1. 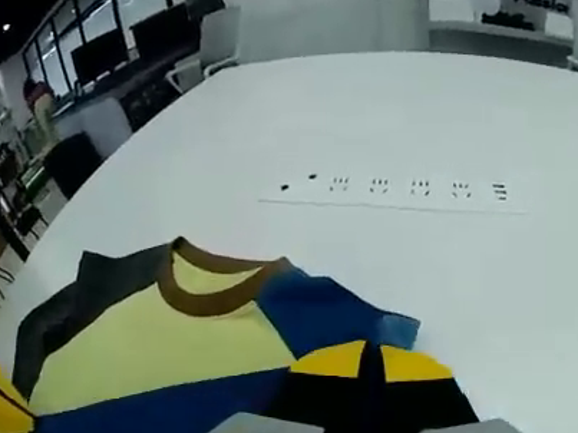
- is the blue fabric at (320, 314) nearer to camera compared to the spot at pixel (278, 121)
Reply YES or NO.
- YES
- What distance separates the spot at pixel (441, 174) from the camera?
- 0.287 meters
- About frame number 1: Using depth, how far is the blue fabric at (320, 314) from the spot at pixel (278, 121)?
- 0.350 meters
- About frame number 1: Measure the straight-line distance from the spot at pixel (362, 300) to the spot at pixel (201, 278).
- 0.142 meters
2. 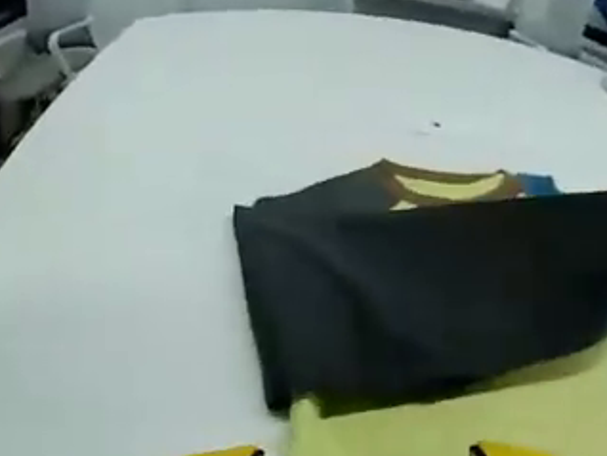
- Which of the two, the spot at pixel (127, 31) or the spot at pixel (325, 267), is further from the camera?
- the spot at pixel (127, 31)
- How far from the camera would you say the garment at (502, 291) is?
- 0.221 meters
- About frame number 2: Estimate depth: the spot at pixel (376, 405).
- 0.187 meters
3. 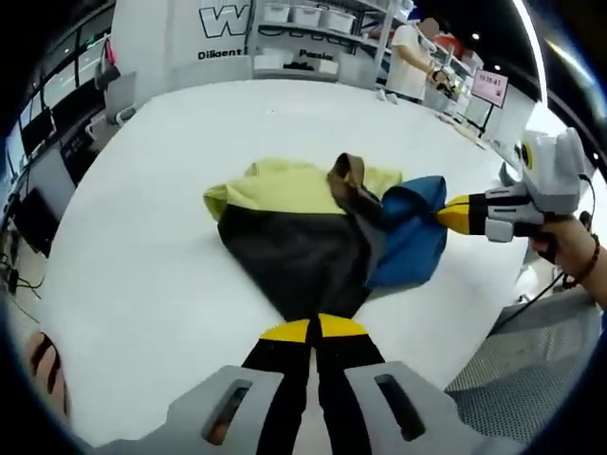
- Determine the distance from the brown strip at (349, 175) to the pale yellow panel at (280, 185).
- 0.070 meters
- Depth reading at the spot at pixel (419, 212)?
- 0.188 meters
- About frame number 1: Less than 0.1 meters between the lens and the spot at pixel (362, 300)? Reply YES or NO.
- NO
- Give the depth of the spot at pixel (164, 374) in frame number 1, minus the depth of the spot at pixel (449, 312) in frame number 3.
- 0.035 meters
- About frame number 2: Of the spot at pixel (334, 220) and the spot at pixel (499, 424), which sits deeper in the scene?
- the spot at pixel (334, 220)
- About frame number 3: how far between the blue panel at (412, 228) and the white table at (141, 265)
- 0.280 meters
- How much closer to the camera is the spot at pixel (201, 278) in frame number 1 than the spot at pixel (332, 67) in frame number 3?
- 1.513 meters
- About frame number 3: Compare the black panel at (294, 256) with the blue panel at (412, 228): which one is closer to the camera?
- the black panel
